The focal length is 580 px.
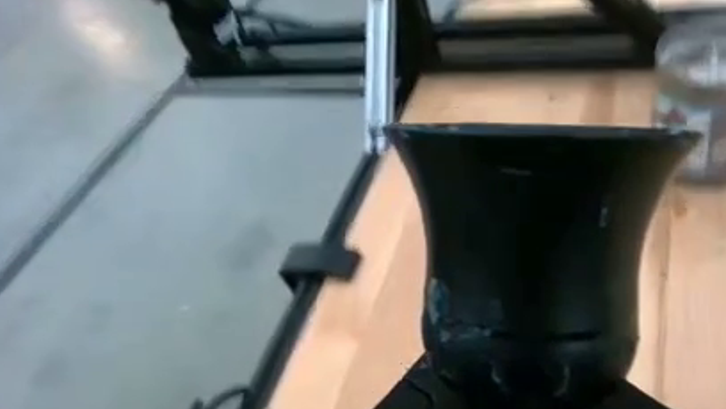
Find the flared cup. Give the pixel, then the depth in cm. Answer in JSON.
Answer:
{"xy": [524, 393], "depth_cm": 7.1}

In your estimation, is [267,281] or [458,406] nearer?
[458,406]

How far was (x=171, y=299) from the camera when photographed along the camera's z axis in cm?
162.9

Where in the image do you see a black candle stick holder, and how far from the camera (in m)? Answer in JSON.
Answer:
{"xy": [529, 248], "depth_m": 0.069}

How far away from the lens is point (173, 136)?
7.253ft

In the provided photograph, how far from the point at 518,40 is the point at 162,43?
249.2 centimetres

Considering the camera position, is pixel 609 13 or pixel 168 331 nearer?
pixel 609 13

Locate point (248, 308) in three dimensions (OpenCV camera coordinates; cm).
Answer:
(-29.0, 26.9, 152.1)

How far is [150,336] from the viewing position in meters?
1.551

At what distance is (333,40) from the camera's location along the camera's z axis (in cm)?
64.1

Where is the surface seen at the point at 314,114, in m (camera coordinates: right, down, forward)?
(-0.162, -0.309, 2.062)

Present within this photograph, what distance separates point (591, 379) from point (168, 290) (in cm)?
169.7

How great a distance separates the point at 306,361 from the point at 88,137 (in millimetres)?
2219

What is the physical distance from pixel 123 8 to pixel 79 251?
1.742m

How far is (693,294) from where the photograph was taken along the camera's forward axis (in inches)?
12.84

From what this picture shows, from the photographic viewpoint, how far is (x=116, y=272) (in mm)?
1772

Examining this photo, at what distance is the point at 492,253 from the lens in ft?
0.234

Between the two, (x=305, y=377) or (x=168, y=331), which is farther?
(x=168, y=331)

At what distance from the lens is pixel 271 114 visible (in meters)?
2.139
